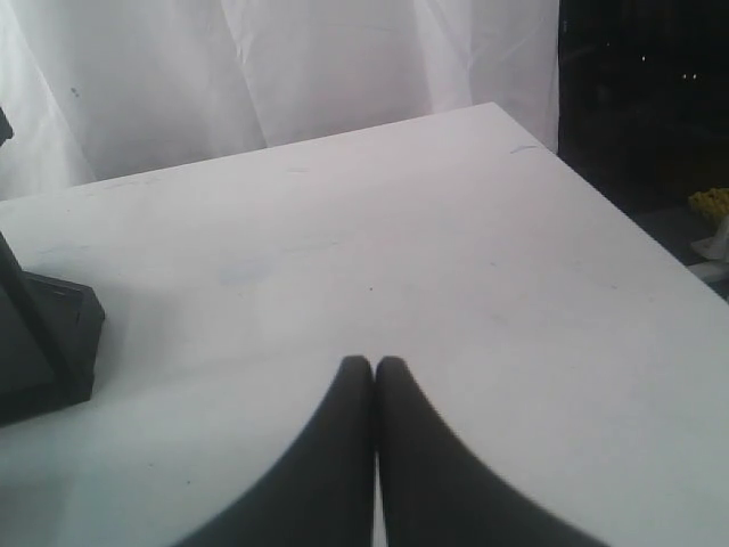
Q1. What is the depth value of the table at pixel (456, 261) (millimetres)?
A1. ~438 mm

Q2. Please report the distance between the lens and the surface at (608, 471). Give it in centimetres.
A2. ~27.3 cm

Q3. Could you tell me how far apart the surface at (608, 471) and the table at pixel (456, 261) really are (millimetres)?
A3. ~196 mm

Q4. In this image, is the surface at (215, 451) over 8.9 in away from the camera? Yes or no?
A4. yes

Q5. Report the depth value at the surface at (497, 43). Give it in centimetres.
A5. ~69.9 cm

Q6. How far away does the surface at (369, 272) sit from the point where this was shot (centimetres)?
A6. ~44.1 cm

